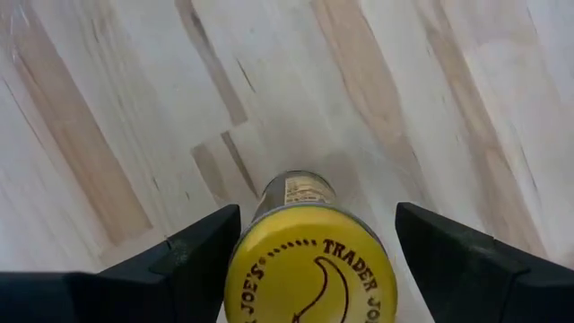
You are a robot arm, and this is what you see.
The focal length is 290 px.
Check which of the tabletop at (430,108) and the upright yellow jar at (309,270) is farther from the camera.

tabletop

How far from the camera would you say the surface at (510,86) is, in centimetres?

17.7

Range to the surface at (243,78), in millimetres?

176

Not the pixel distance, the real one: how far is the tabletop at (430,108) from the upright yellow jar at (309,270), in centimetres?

14.6

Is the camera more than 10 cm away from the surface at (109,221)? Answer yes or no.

yes

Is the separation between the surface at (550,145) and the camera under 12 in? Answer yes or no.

yes

